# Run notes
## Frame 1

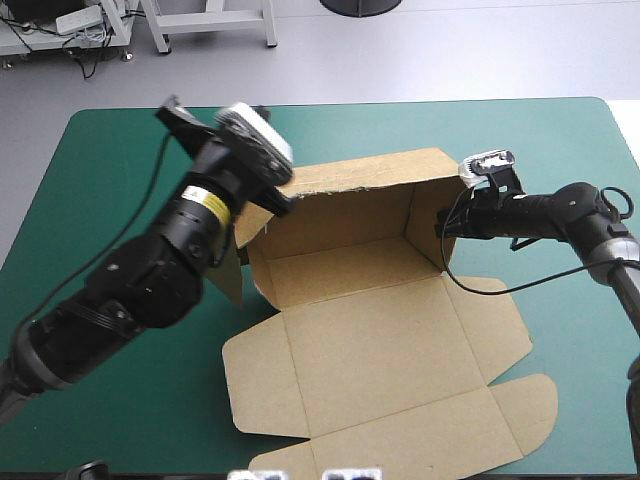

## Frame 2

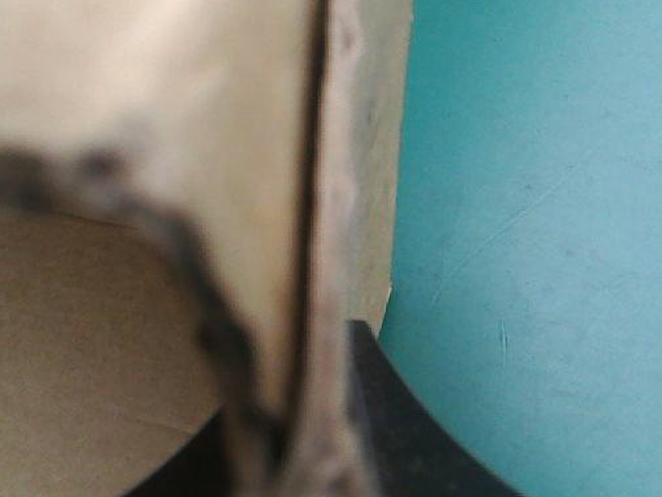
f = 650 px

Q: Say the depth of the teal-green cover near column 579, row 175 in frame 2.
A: 24.3 centimeters
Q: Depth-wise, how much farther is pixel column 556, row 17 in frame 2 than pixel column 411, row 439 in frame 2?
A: 18.2 centimeters
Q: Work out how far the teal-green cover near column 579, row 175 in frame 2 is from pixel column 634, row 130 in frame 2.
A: 2.7 centimeters
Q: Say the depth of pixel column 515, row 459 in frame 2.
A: 22.0 centimeters
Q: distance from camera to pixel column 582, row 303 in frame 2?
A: 22.9 centimeters
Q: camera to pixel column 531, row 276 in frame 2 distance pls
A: 23.5 centimeters
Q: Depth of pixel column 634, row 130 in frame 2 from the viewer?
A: 24.3 centimeters
